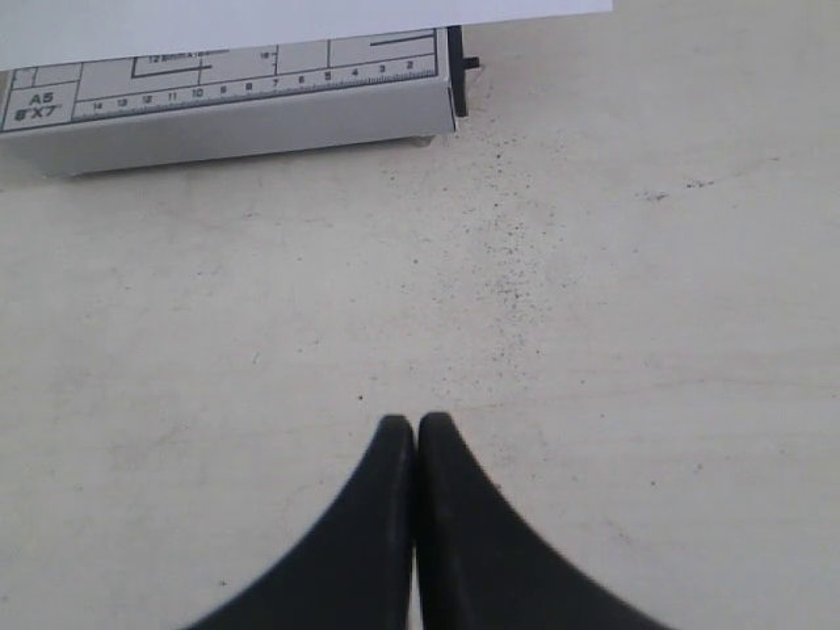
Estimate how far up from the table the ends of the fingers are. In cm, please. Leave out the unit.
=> 9.2
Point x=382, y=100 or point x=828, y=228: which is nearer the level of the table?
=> point x=828, y=228
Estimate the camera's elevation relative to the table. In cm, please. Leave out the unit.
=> 21.4
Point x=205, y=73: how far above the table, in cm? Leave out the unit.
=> 3.5
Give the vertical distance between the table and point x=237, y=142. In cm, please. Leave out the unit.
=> 1.6
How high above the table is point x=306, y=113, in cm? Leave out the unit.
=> 2.7
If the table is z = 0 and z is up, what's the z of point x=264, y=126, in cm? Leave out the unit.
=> 2.3
